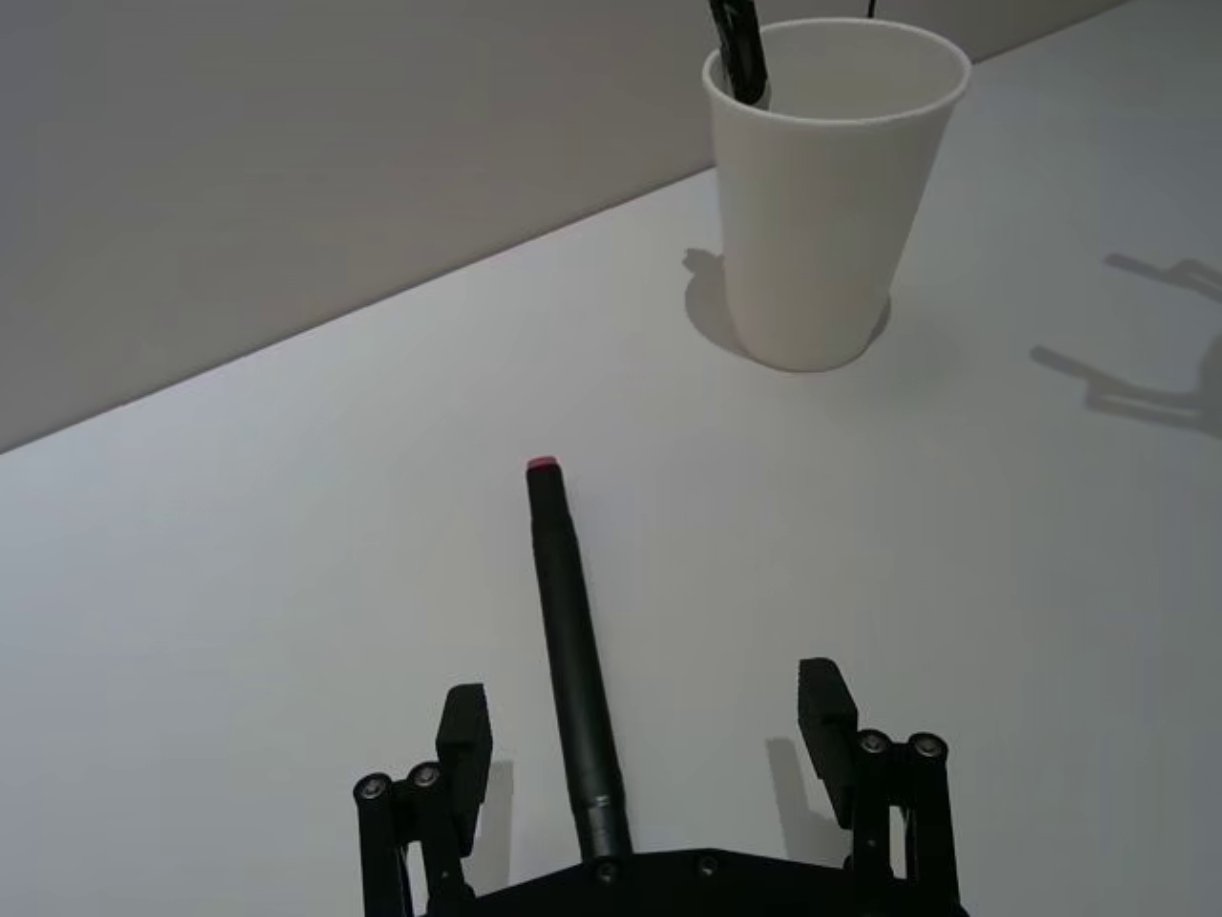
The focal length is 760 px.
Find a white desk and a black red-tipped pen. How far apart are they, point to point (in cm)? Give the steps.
White desk: at (287, 575), depth ≈ 26.1 cm
Black red-tipped pen: at (566, 612), depth ≈ 23.5 cm
Offset in the image plane ≈ 9.9 cm
Depth offset = 26.1 - 23.5 = 2.6 cm
Straight-line distance = sqrt(offset in the image plane^2 + depth offset^2) = sqrt(9.9^2 + 2.6^2) = 10.2 cm
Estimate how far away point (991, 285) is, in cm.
35.4
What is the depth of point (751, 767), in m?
0.217
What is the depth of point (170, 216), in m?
0.295
